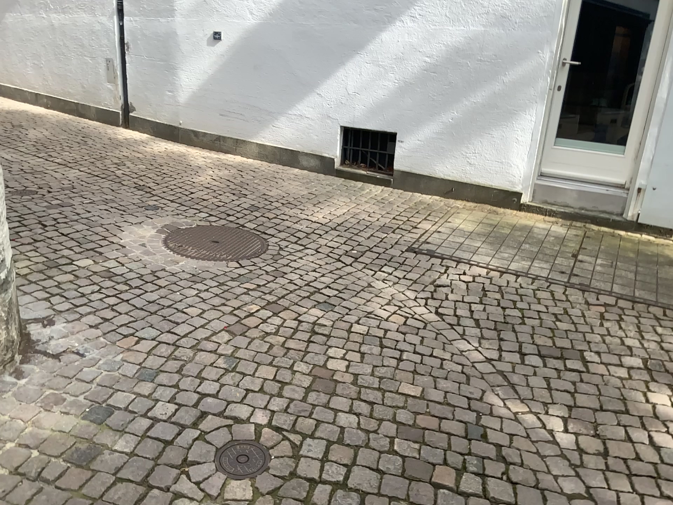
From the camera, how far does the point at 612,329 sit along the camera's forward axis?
10.1 feet

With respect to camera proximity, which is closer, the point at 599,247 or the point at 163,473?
the point at 163,473

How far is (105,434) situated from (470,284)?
7.68 feet

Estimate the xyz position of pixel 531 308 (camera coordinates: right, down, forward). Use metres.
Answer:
(1.18, 0.32, 3.29)

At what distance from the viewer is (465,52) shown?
470 cm

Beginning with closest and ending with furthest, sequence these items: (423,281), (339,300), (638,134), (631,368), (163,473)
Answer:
(163,473), (631,368), (339,300), (423,281), (638,134)

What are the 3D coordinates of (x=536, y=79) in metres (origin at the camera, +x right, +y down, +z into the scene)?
(1.66, -1.41, 4.53)

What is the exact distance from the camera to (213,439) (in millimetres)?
2053

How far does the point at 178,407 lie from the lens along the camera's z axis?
220cm

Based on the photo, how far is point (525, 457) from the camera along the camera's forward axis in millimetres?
2113

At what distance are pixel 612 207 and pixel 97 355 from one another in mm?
4125

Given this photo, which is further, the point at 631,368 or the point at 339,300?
the point at 339,300

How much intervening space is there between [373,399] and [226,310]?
1.02 metres

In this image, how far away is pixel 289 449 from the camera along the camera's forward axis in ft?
6.68

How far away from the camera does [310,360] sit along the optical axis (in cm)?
260

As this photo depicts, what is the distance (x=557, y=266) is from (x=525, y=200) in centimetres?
116

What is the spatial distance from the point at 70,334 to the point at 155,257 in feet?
3.40

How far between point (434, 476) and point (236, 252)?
2233mm

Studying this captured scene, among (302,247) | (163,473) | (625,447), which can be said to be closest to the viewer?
(163,473)

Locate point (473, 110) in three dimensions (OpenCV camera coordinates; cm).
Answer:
(122, -122, 480)

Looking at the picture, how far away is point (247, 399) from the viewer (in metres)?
2.29

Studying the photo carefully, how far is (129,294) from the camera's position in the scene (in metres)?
3.04

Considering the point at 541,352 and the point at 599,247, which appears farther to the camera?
the point at 599,247
